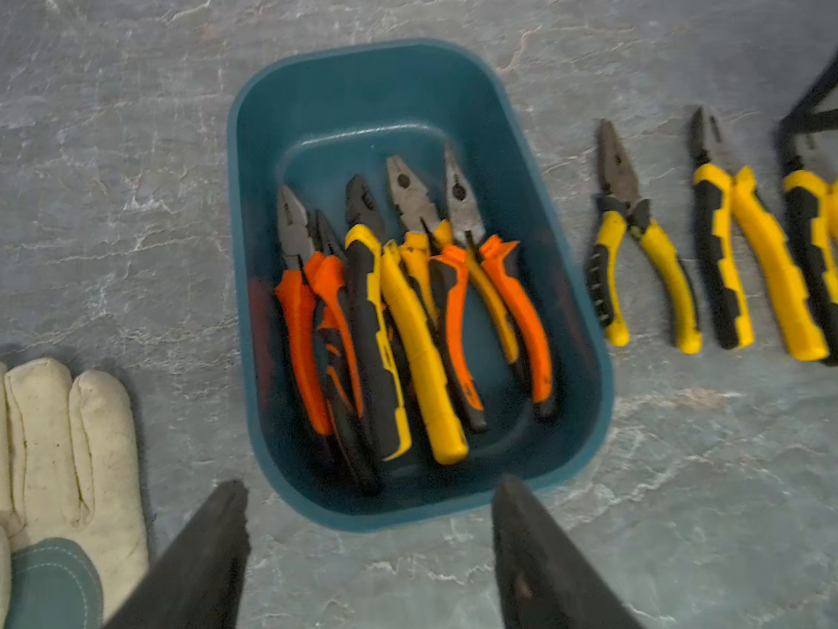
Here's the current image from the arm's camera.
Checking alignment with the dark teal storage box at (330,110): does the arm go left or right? Left
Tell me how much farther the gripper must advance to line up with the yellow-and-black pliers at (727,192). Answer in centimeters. 21.6 centimeters
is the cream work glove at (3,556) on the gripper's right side Nope
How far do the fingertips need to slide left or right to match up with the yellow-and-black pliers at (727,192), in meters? 0.244 meters to the right
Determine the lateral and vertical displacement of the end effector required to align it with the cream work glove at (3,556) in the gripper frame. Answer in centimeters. 16.9 centimeters to the left, 12.5 centimeters down
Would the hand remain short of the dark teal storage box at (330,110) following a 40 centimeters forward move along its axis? Nope
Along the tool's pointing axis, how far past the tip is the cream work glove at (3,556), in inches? 2.5 inches
